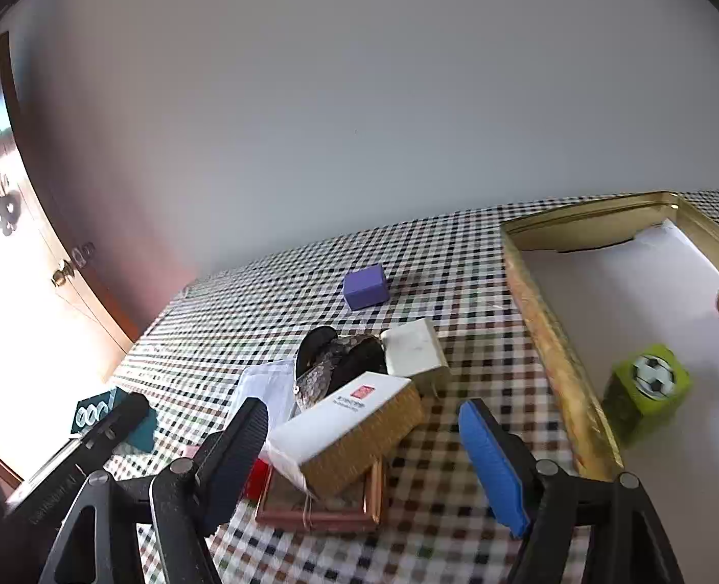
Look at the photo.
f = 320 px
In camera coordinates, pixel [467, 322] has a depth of 222 mm.
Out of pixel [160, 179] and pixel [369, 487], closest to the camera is pixel [369, 487].
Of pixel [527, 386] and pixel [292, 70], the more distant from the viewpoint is pixel [292, 70].
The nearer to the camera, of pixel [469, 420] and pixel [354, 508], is pixel [469, 420].
